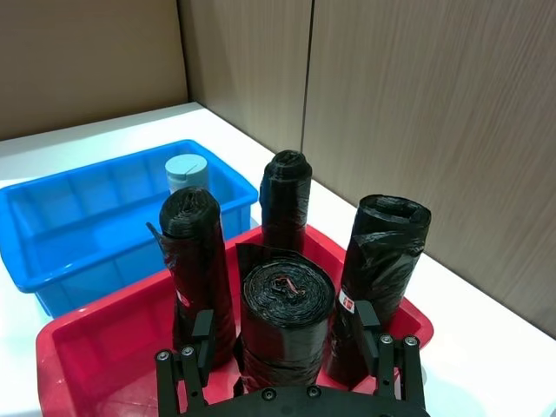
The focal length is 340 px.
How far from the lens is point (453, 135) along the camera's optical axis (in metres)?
0.348

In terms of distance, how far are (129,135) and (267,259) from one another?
0.574 meters

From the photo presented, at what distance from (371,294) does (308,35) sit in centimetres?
36.9

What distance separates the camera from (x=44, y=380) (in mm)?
214

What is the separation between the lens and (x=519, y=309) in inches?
13.92

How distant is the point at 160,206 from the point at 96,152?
8.46 inches

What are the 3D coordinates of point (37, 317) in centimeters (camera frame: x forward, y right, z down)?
(33.2, -23.4, 10.6)

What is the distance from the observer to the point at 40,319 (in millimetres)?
330

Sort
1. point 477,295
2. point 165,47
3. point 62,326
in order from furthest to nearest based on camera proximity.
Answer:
point 165,47, point 477,295, point 62,326

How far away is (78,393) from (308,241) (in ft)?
0.729

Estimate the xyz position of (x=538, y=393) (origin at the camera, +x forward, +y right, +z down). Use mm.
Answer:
(292, 224, 159)

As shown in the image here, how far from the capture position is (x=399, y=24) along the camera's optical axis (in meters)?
0.354

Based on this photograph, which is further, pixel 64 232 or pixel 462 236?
pixel 64 232

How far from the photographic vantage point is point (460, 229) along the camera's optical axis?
377 millimetres

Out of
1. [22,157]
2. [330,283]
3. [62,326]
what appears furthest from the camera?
[22,157]

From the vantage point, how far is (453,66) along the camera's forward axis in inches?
12.76

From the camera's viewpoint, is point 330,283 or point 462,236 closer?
point 330,283

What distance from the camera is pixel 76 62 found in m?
0.636

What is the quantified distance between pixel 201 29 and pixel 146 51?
0.427 ft

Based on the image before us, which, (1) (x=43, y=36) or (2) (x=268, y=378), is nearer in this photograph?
(2) (x=268, y=378)

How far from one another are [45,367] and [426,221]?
26.2 centimetres

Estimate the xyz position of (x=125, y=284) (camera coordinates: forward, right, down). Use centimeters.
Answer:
(33.9, -15.0, 7.5)

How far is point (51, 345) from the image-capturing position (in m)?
0.231
